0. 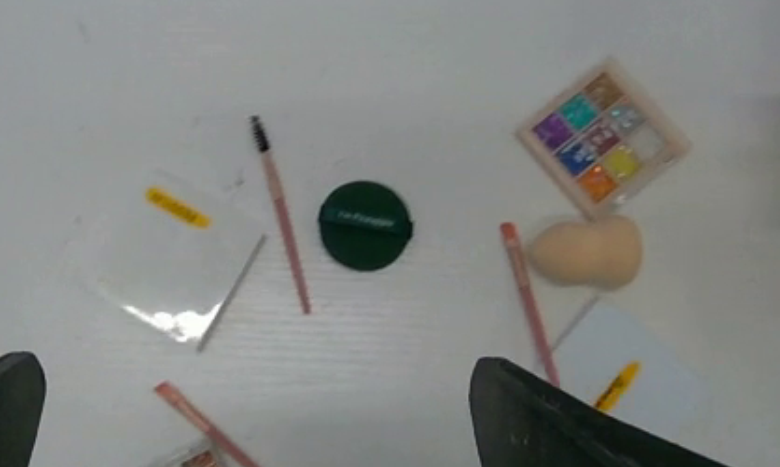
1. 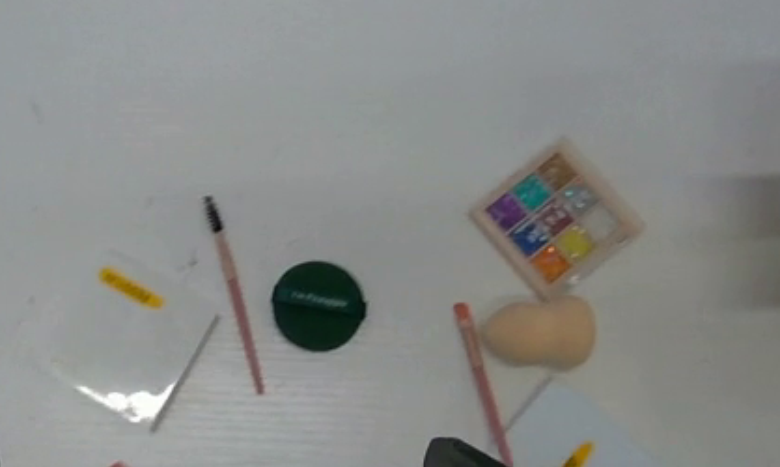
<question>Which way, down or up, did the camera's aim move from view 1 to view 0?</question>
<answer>down</answer>
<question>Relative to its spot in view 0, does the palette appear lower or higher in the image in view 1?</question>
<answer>lower</answer>
